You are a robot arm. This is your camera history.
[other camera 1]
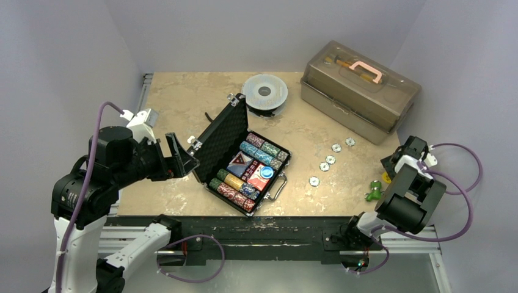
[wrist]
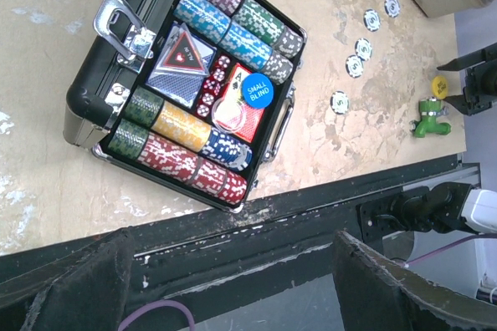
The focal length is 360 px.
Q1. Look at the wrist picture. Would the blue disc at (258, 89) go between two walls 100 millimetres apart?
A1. yes

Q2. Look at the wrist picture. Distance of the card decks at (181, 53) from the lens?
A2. 444 millimetres

